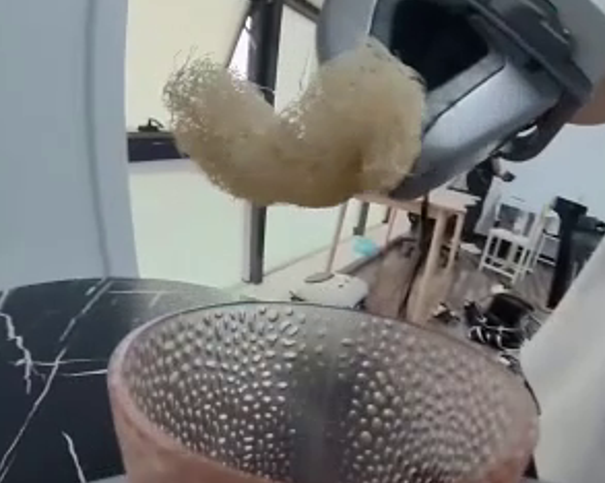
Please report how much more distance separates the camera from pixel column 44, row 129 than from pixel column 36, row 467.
487 mm
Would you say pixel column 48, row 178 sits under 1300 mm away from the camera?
yes
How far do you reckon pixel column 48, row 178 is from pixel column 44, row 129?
121 mm
